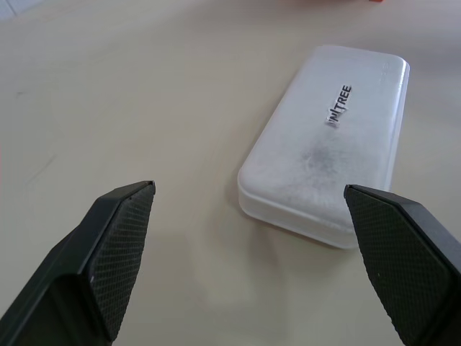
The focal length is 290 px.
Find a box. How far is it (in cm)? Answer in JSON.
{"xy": [328, 148], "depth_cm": 15.2}
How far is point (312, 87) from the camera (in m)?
0.184
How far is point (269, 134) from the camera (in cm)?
16.1
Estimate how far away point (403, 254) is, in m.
0.069
